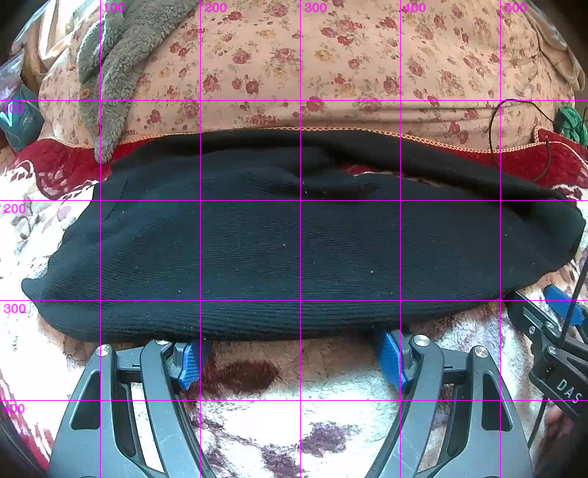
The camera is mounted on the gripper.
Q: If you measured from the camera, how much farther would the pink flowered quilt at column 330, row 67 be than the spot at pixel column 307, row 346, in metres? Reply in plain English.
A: Approximately 0.146 m.
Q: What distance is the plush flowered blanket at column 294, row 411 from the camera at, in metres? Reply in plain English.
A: Close to 0.077 m.
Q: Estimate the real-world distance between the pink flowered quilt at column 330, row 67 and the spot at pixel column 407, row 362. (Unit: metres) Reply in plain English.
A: Around 0.336 m.
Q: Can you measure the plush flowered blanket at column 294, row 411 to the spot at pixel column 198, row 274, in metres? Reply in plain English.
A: Estimated: 0.079 m.
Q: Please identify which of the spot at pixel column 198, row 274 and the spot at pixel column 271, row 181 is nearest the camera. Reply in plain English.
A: I'd say the spot at pixel column 198, row 274.
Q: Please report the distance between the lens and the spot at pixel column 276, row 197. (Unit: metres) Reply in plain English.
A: Around 0.151 m.
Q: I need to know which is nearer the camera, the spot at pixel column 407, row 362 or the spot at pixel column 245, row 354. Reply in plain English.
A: The spot at pixel column 407, row 362 is closer to the camera.
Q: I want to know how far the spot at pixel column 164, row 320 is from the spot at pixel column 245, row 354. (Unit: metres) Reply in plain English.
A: Roughly 0.040 m in a straight line.
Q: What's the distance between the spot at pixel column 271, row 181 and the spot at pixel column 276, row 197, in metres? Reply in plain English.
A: roughly 0.017 m
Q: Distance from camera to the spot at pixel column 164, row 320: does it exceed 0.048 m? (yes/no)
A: Yes.
